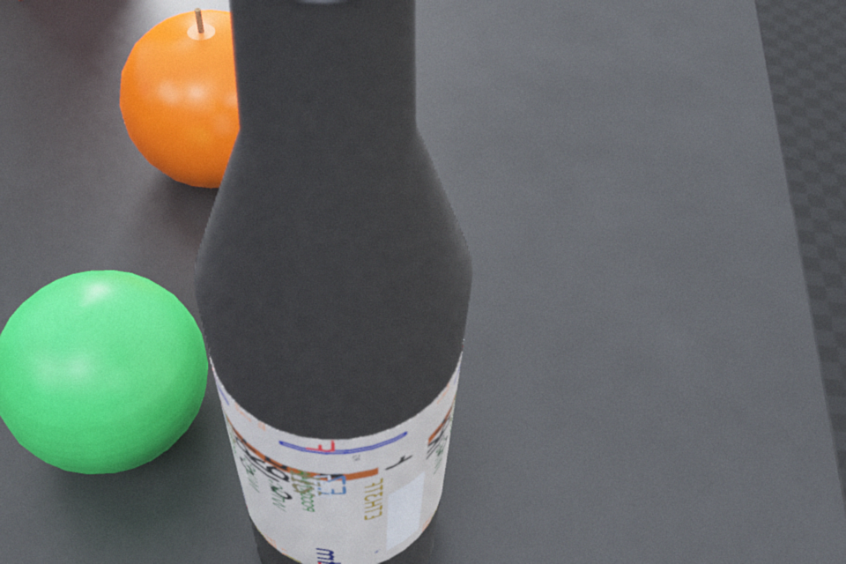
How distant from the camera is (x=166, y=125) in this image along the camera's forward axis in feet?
1.15

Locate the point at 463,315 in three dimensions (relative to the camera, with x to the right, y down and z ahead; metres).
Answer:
(0.009, 0.007, 0.191)

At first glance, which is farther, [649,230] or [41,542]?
[649,230]

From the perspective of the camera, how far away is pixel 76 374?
0.865ft

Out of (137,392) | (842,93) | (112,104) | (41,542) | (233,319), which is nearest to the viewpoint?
(233,319)

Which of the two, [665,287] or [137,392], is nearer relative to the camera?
[137,392]

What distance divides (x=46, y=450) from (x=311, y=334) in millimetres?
146

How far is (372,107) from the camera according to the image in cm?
14.4

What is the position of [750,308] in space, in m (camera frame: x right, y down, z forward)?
(0.135, 0.011, 0.369)

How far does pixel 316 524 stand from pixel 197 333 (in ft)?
0.31

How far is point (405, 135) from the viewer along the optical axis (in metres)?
0.16

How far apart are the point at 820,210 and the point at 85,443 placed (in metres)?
1.22

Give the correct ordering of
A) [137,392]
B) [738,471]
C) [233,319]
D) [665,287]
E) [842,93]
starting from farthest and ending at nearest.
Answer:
[842,93]
[665,287]
[738,471]
[137,392]
[233,319]

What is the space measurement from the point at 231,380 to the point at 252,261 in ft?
0.12

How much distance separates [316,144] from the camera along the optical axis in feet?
0.48

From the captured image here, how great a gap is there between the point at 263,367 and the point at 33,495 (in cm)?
17.1

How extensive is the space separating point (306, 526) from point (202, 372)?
82 mm

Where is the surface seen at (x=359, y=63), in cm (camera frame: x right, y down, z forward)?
(-1.0, -3.3, 13.6)

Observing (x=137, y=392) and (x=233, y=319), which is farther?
(x=137, y=392)

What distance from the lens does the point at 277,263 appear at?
0.536ft

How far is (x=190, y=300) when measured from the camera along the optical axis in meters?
0.36

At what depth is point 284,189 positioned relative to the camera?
155mm

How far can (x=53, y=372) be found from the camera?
0.26 m
